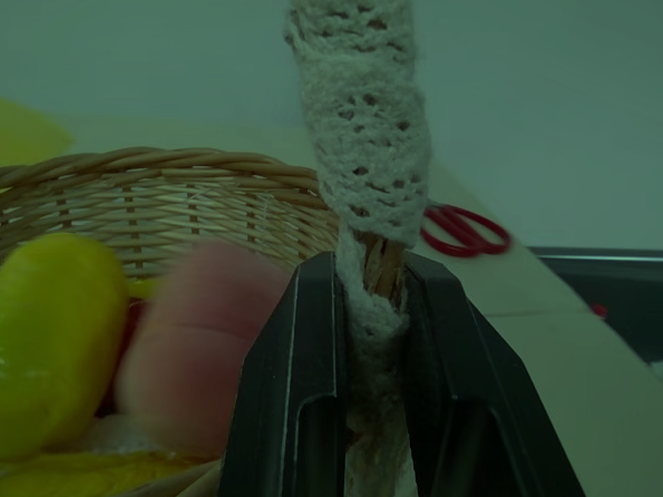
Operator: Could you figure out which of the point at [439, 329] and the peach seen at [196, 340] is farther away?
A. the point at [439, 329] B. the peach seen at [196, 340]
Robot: B.
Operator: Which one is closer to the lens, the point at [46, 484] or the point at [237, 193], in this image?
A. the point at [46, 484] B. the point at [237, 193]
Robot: A.
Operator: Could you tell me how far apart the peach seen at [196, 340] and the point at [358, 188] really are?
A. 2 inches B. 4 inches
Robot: B.
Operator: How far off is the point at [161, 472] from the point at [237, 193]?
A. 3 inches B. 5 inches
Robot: B.
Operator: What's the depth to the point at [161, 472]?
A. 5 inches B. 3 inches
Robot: A.
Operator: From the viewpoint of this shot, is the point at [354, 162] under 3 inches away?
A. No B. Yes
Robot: B.
